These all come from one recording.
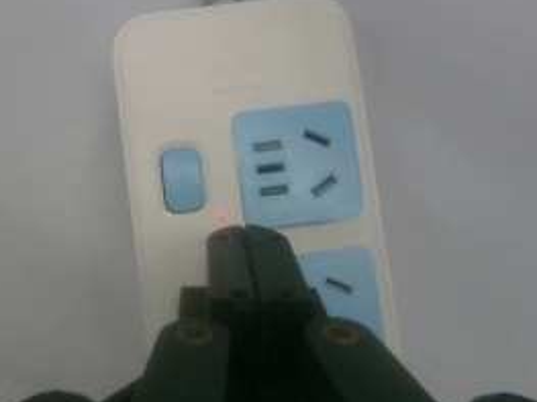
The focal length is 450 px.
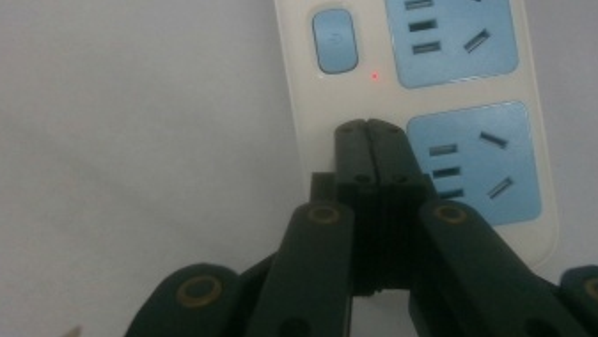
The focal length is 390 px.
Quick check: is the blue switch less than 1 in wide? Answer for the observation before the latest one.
yep

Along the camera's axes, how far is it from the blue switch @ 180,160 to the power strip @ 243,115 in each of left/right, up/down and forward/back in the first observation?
right by 0.7 in; up by 0.5 in; forward by 0.0 in

